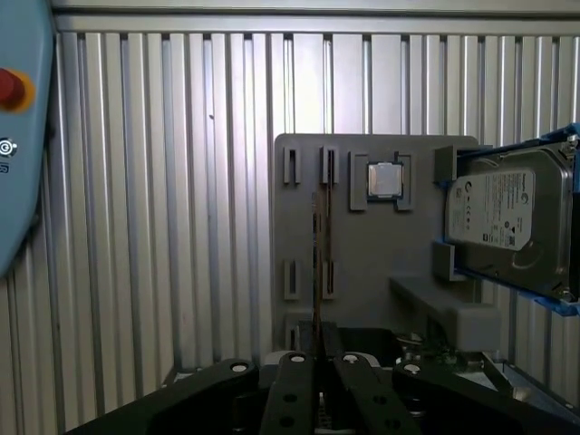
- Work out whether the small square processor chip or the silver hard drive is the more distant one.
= small square processor chip
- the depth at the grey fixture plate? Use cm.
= 35.8
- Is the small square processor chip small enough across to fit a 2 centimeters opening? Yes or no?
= no
